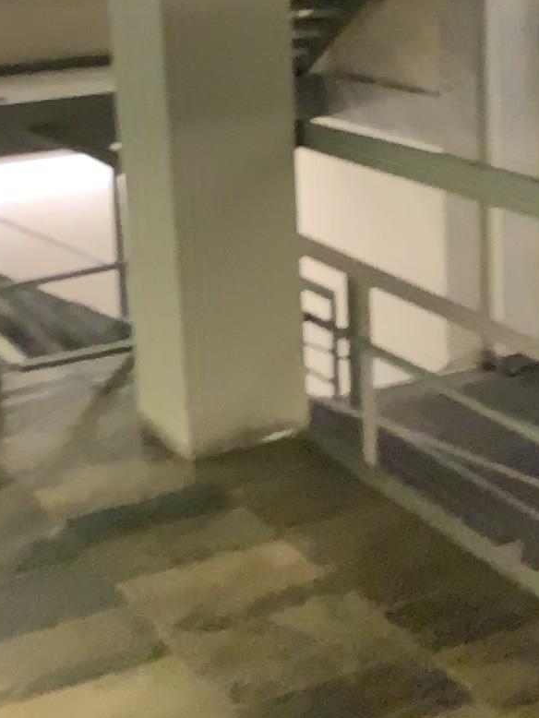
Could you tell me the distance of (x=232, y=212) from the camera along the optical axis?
154 inches

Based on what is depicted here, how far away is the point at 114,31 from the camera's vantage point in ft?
13.1

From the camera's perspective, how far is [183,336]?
13.2ft

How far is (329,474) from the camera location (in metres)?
3.94

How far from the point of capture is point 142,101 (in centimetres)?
396

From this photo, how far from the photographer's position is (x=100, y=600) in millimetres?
3340

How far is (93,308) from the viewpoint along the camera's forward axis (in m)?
4.87

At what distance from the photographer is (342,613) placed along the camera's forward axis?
126 inches

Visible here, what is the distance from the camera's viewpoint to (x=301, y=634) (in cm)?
314
